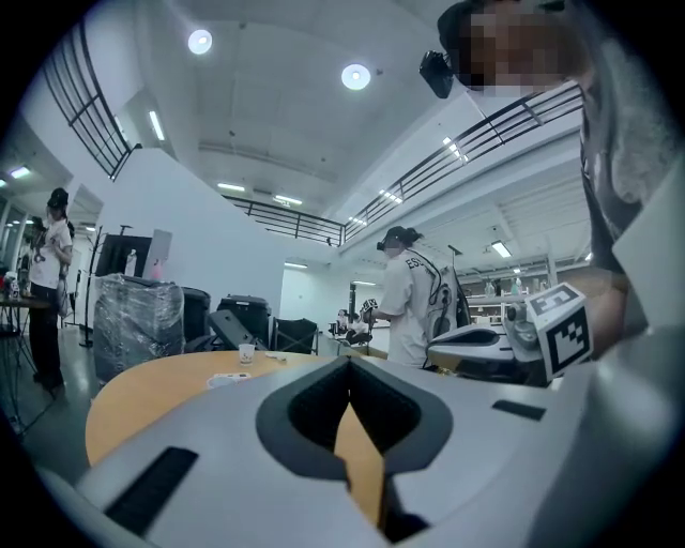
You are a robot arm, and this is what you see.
Question: How far away does the point at 219,172 sit from the point where this was shot (m)?
Answer: 4.61 m

Question: how far away is the point at 318,201 from the camera in this shot
(in m)
Answer: 6.48 m

Question: Can you tell me whether the point at 411,184 or the point at 351,170 is closer to the camera?
Answer: The point at 411,184

